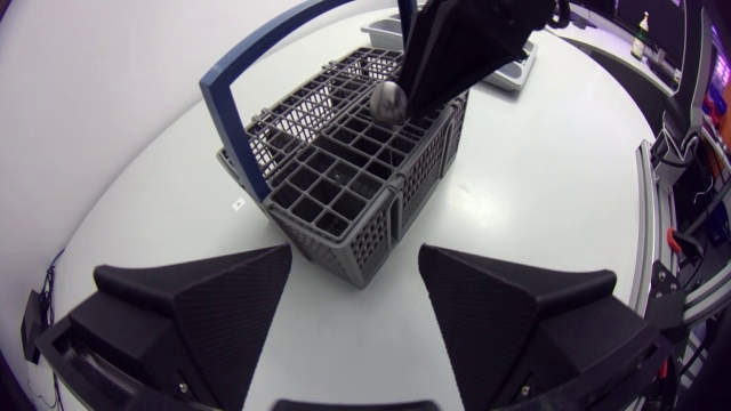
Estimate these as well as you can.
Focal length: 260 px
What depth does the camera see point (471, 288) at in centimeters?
approx. 7 cm
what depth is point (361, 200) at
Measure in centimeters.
approx. 16 cm
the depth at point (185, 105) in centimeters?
approx. 52 cm
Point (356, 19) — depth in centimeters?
approx. 69 cm
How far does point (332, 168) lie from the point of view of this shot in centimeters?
approx. 17 cm
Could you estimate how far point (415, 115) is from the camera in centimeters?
approx. 16 cm
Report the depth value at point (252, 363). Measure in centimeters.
approx. 6 cm
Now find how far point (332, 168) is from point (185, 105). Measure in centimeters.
approx. 56 cm
